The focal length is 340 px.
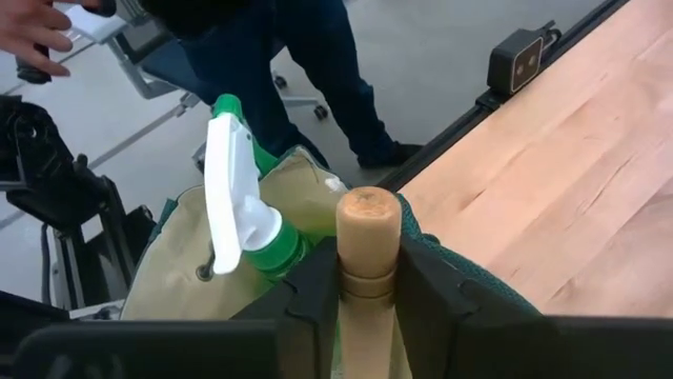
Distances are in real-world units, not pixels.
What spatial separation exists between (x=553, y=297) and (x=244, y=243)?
0.23 metres

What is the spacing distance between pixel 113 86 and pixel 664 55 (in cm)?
295.5

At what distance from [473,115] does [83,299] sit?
438mm

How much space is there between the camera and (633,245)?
0.25 metres

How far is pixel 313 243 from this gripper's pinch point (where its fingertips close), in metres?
0.09

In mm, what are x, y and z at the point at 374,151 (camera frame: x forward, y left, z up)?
(1341, -162, 160)

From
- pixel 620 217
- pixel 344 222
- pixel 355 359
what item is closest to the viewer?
pixel 344 222

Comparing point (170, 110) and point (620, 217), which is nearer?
point (620, 217)

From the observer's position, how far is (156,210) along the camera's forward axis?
63.68 inches

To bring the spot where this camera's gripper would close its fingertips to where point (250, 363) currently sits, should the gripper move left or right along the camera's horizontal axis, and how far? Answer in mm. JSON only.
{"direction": "left", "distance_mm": 19}

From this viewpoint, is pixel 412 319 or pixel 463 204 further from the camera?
pixel 463 204

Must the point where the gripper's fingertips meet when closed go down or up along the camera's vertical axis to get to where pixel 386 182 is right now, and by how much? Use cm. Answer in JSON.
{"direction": "up", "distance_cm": 2.8}

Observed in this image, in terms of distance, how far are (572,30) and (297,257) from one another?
0.42 metres

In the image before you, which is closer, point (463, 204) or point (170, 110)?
point (463, 204)

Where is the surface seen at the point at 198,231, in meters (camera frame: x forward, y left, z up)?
(0.202, 0.080, -0.023)

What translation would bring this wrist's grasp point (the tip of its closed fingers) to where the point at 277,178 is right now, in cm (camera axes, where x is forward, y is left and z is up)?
(7.8, 4.2, 2.6)

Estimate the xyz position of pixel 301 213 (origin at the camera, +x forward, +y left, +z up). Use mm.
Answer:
(188, 18, -12)

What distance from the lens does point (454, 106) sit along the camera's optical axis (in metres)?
1.50

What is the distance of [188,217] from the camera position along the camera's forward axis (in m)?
0.20

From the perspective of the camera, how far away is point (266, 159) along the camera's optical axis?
0.655 feet

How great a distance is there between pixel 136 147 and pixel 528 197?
84.06 inches

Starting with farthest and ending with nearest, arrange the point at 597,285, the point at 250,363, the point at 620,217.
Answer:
the point at 620,217 → the point at 597,285 → the point at 250,363

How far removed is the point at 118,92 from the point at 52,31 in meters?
2.39

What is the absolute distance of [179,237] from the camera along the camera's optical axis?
0.636 feet

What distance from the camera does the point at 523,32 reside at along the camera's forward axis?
33.4 centimetres

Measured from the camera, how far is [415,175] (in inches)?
13.30

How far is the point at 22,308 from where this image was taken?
0.600 feet
